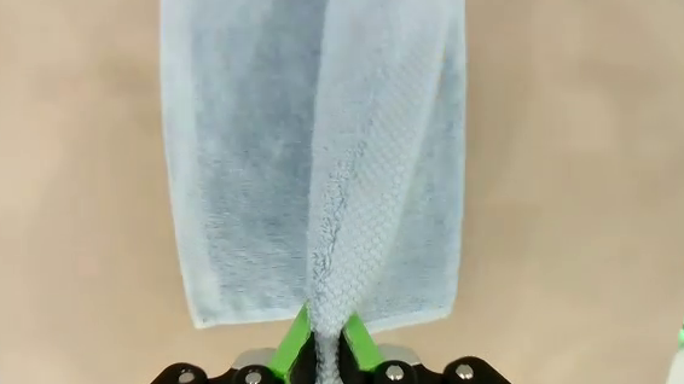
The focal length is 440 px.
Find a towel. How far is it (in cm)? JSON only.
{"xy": [312, 23], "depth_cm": 23.4}
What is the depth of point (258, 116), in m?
0.243
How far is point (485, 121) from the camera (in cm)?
25.0
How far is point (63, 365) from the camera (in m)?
0.268
